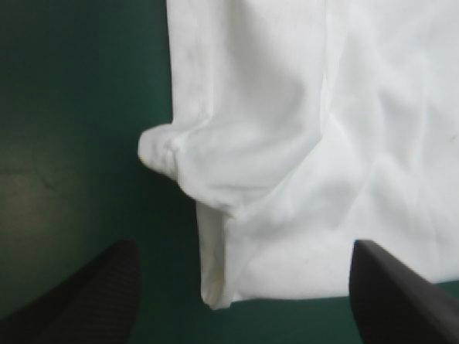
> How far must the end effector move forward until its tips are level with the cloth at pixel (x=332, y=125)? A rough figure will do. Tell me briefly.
Something like 90 mm.
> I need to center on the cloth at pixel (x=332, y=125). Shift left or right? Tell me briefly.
It's right for the cloth at pixel (x=332, y=125).
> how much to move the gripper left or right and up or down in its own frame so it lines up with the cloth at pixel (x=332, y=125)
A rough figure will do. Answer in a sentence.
It's 45 mm right and 22 mm up in the gripper's frame.
